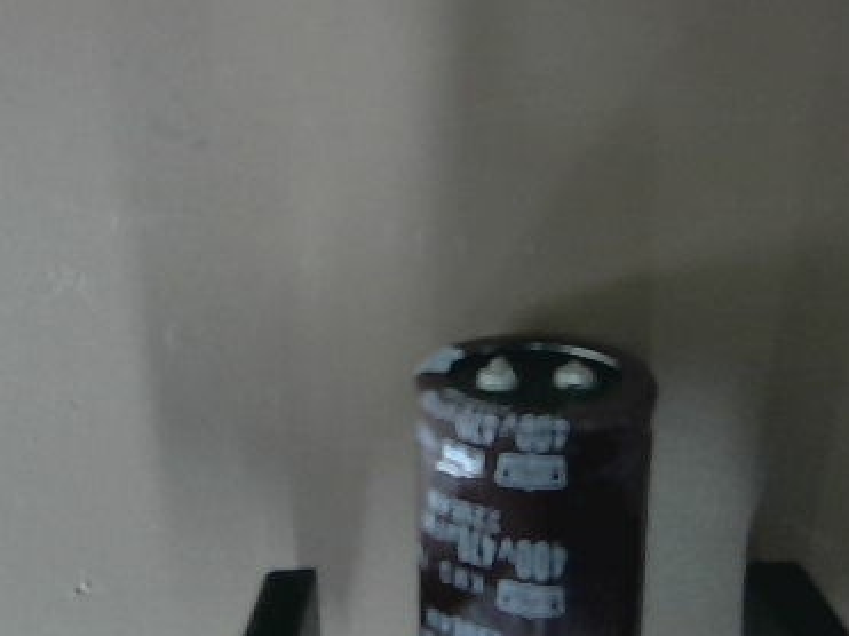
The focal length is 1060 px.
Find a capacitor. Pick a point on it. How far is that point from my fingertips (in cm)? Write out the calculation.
Where the fingertips would meet: pixel (527, 619), depth ~ 16.0 cm
Capacitor: pixel (534, 424), depth ~ 12.0 cm
Forward = object depth - fingertip depth = 12.0 - 16.0 = -4.0 cm
Right of the fingertips ~ -0.2 cm
Down from the fingertips ~ -3.7 cm
Straight-line distance = sqrt(forward**2 + right**2 + down**2) = sqrt((-4.0)**2 + (-0.2)**2 + (-3.7)**2) = 5.5 cm
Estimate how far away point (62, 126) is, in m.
0.148
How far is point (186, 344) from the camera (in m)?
0.154
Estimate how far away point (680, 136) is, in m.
0.136
